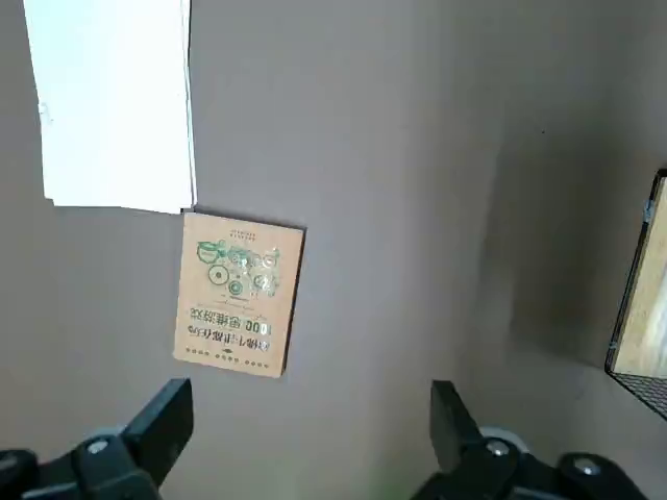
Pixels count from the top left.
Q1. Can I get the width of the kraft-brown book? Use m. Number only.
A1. 0.173

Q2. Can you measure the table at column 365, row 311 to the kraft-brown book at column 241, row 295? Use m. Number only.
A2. 0.184

